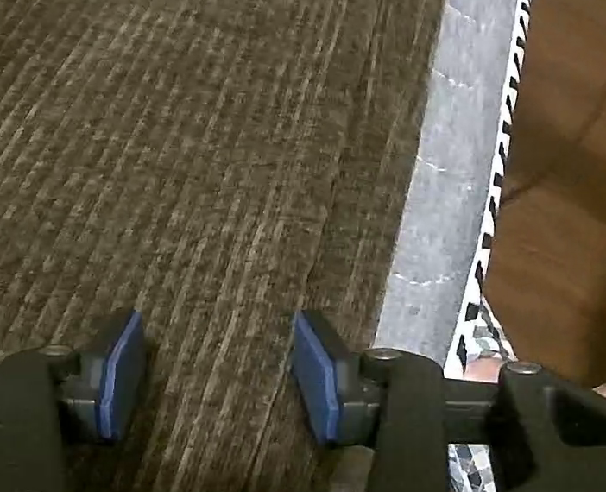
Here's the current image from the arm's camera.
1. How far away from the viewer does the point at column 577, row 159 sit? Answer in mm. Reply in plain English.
Roughly 999 mm from the viewpoint.
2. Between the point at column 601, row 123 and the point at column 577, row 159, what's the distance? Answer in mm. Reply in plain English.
121 mm or so.
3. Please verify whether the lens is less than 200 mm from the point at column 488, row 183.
no
